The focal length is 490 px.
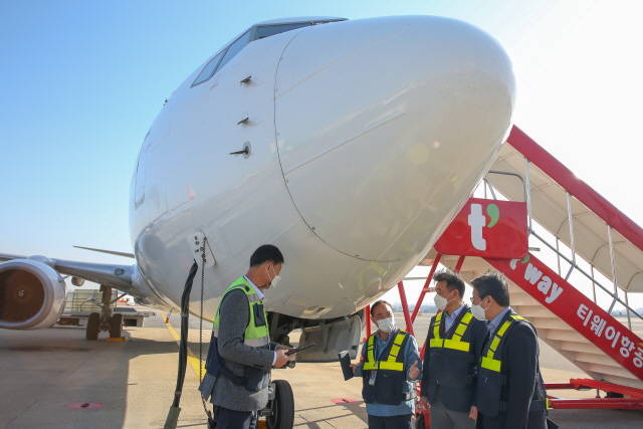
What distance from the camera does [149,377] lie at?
7.39 meters

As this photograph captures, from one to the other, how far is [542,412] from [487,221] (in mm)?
3051

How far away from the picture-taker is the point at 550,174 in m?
6.28

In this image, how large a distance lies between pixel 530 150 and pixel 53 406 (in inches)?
249

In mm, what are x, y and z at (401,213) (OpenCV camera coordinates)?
(441, -6, 2684)

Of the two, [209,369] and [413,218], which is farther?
[413,218]

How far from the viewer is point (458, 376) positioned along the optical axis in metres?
2.83

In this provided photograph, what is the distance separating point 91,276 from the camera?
1081 cm

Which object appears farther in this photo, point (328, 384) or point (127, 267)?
point (127, 267)

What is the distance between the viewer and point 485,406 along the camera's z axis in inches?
100

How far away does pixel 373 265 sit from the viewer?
2.99m

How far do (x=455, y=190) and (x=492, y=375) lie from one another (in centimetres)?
101

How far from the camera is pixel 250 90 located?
3.17m

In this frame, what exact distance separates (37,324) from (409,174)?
860cm

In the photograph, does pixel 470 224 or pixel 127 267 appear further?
pixel 127 267

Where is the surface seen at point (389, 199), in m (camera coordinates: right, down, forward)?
(0.36, -0.08, 2.61)

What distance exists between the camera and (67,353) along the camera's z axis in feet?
33.5

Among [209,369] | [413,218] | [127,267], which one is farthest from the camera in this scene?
[127,267]

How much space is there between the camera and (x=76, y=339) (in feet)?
46.6

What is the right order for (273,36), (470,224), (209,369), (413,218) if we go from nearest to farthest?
(209,369) → (413,218) → (273,36) → (470,224)

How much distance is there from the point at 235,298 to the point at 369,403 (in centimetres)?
138

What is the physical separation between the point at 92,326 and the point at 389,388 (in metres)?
13.1

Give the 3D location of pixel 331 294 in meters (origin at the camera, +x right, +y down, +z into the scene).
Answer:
(0.06, 0.53, 3.21)
